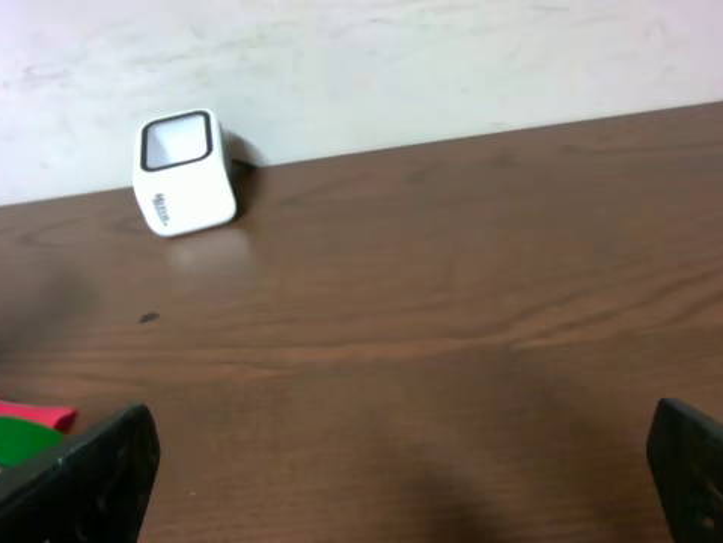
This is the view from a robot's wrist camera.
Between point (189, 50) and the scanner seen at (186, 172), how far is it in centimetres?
16.2
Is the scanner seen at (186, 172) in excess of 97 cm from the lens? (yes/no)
no
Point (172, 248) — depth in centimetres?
48.9
